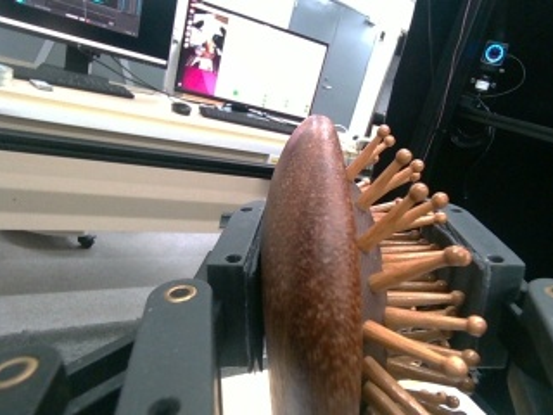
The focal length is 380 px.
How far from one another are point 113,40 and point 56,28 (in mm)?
173

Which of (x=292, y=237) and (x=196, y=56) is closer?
(x=292, y=237)

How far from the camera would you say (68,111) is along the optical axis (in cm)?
106.7

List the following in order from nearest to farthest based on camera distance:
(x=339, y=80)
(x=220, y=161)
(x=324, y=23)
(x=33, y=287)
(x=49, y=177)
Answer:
(x=220, y=161)
(x=49, y=177)
(x=33, y=287)
(x=324, y=23)
(x=339, y=80)

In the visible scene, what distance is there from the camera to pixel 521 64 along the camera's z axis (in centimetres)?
115.1

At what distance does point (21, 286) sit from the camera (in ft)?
4.696

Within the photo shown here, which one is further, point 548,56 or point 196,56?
point 196,56

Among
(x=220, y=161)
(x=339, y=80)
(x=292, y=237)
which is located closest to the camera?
(x=292, y=237)

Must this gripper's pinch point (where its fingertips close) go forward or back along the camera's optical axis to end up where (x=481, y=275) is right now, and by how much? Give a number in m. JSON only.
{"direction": "back", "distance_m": 0.034}

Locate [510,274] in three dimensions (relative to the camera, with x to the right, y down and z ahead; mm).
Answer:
(50, 14, 76)

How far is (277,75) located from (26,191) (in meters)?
1.019

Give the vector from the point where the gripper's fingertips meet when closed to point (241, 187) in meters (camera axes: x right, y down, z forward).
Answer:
(-0.150, -0.083, 1.326)

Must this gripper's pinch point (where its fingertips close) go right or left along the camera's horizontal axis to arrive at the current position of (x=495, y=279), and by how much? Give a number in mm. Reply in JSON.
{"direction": "right", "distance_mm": 27}

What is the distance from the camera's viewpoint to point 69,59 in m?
1.480

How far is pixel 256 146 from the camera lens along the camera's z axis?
1337mm

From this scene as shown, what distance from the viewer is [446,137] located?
130.9cm

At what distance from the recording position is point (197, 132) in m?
1.242

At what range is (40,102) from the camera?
105.5 cm

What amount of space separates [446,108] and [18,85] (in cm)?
131.8

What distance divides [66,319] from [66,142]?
0.743 meters

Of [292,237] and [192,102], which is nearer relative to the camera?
[292,237]

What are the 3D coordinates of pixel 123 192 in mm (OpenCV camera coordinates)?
(-499, -48, 1280)

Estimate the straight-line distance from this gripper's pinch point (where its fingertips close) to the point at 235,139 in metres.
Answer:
1.225

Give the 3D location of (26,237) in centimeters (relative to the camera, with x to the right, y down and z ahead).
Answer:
(-107.2, 13.1, 171.0)

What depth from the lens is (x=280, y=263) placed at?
76 mm

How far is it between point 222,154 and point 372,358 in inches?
49.34

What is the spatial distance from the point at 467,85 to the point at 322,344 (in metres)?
1.413
